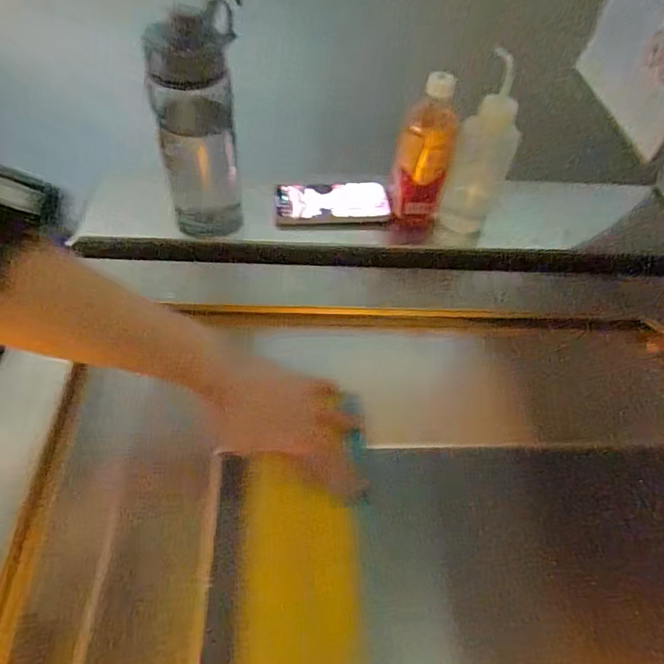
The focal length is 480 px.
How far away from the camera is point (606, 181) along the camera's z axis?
65.5 cm

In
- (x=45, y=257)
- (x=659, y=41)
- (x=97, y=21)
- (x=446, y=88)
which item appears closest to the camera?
(x=45, y=257)

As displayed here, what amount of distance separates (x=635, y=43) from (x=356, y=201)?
0.388 m

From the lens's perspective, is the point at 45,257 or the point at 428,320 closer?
the point at 45,257

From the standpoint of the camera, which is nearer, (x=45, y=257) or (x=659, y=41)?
(x=45, y=257)

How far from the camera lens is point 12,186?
33.7 centimetres

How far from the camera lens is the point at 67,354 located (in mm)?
393

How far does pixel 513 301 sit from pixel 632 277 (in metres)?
0.163

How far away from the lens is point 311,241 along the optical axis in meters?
0.661

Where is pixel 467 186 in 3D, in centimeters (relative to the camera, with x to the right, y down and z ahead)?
(18.5, -19.8, 65.5)

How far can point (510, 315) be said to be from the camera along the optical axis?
64.2cm

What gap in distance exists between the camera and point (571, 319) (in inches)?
25.29

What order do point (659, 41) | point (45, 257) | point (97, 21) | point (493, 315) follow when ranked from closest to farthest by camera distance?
point (45, 257), point (659, 41), point (493, 315), point (97, 21)

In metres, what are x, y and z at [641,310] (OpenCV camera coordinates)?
(0.404, -0.028, 0.630)

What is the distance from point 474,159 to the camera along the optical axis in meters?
0.621

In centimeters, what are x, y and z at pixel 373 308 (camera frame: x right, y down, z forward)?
(5.3, -3.0, 62.4)

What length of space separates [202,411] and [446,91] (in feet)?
1.500

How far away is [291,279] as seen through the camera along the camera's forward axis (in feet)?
2.123

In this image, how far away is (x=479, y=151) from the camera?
61.2 centimetres

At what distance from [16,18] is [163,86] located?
889 mm

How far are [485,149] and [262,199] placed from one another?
0.993ft

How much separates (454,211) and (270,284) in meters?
0.280
